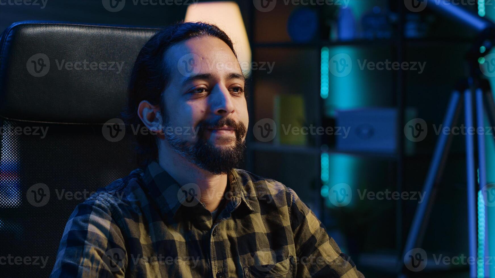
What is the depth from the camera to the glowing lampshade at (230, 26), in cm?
358.9
